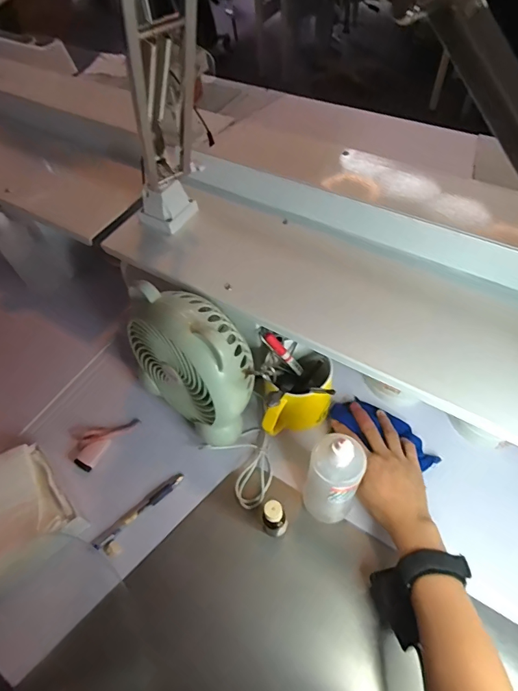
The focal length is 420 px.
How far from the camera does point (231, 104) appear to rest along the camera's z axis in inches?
44.96

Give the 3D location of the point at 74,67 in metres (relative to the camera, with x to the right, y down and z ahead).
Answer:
(-0.591, -0.888, 1.352)

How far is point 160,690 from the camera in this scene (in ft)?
1.368

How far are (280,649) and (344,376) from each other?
34.0cm

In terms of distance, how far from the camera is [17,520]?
501 millimetres

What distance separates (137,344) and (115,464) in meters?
0.165

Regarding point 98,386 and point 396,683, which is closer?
point 396,683

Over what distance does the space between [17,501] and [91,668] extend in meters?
0.207

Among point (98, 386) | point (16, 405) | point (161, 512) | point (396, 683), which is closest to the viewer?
point (396, 683)

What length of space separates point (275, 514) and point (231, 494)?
0.094 meters

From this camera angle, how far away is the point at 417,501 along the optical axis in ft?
1.502

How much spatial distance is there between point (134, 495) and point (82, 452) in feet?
0.326

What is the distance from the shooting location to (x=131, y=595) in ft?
1.556

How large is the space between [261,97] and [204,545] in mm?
1109

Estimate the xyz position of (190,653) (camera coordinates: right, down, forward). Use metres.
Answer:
(-0.071, 0.319, 0.439)

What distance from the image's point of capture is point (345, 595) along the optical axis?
464 millimetres

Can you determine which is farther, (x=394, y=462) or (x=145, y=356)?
(x=145, y=356)

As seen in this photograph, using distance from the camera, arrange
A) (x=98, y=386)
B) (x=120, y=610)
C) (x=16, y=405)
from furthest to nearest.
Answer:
1. (x=16, y=405)
2. (x=98, y=386)
3. (x=120, y=610)

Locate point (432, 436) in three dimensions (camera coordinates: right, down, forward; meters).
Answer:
(0.231, 0.121, 0.562)

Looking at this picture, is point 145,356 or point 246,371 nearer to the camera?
point 246,371

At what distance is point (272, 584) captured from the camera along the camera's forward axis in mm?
476

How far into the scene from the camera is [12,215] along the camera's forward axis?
678 mm

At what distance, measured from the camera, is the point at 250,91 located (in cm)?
114.0
